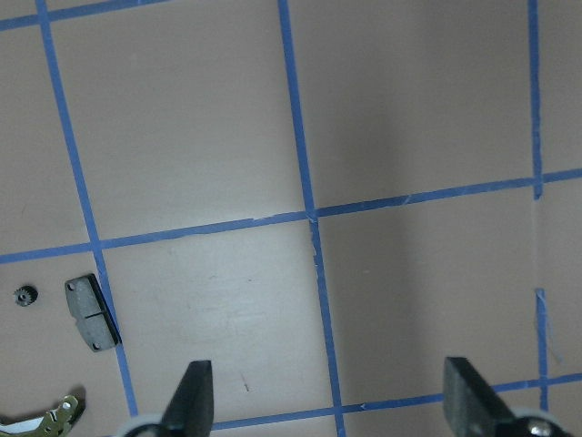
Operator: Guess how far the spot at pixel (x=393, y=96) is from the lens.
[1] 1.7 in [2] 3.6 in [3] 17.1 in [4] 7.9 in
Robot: [3]
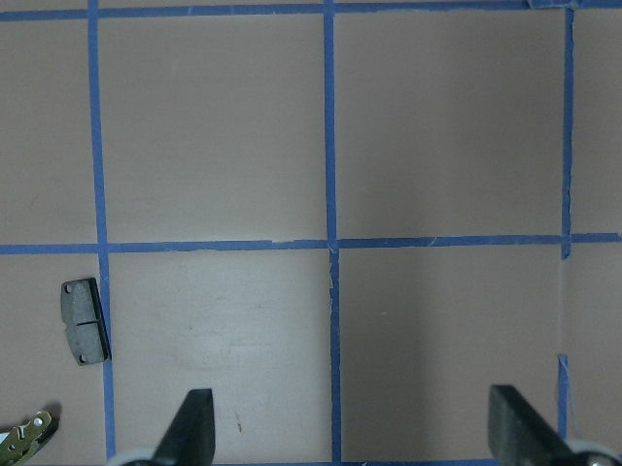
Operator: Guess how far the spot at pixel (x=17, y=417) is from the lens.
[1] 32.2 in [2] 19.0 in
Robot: [2]
